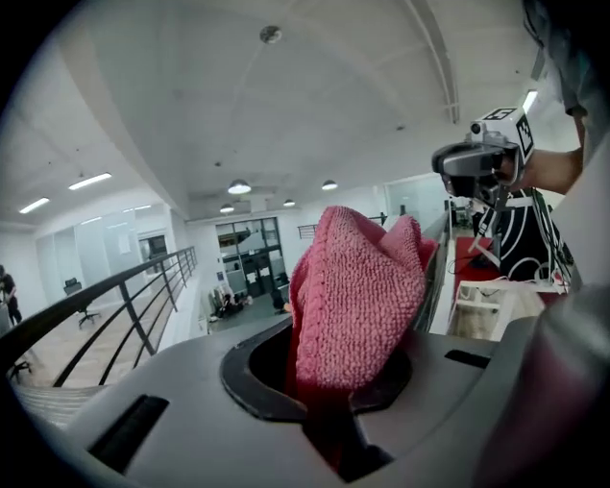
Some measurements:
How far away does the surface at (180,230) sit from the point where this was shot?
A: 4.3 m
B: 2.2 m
A: 4.3 m
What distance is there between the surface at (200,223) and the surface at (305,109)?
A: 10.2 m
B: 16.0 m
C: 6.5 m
C: 6.5 m
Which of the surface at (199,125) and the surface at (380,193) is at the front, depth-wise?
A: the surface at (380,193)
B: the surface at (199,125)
B: the surface at (199,125)
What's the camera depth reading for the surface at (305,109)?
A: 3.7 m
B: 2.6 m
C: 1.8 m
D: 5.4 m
B: 2.6 m
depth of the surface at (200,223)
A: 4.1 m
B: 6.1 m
B: 6.1 m
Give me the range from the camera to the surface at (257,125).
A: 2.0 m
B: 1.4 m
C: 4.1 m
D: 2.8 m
D: 2.8 m
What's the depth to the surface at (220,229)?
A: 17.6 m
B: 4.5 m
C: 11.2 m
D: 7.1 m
D: 7.1 m
